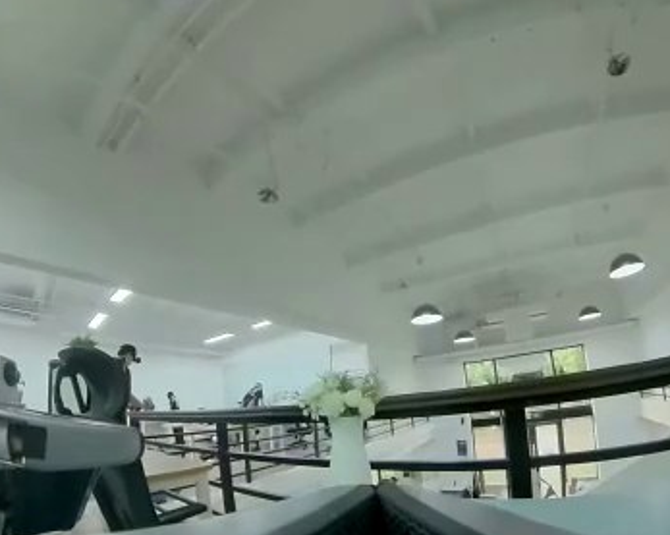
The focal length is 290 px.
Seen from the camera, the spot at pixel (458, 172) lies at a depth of 3.49 m.
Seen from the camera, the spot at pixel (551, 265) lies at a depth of 4.74 m.
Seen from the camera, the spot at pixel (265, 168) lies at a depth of 3.40 m.
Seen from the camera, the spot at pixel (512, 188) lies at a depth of 3.61 m.
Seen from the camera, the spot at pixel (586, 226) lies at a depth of 3.84 m.
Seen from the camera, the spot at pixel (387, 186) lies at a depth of 3.61 m.
